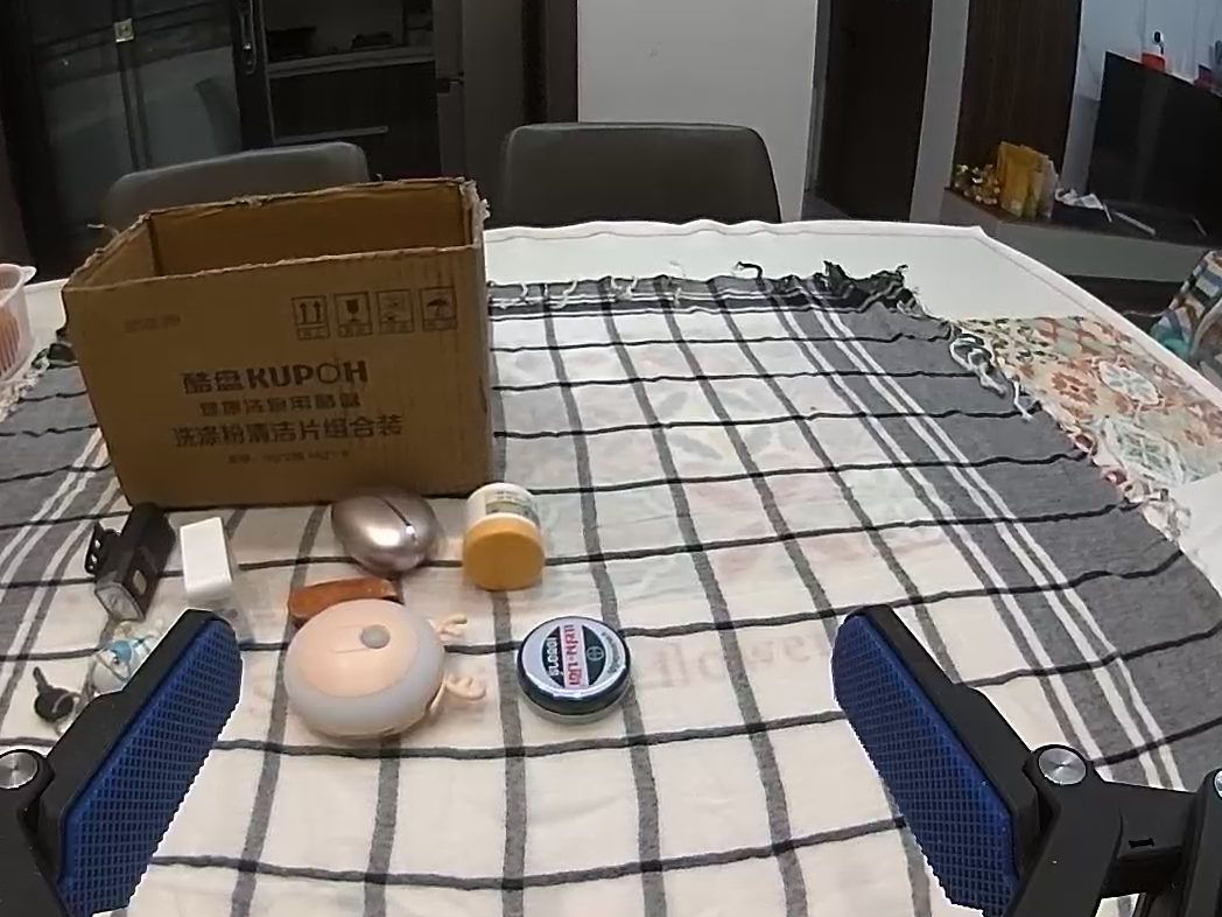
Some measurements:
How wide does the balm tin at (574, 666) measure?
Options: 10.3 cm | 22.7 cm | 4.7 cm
4.7 cm
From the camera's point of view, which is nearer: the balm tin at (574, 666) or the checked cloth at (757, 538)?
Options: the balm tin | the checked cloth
the balm tin
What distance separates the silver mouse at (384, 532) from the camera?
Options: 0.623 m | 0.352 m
0.352 m
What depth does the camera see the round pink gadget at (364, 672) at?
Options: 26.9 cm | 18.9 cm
26.9 cm
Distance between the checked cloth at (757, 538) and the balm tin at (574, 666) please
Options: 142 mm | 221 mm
142 mm
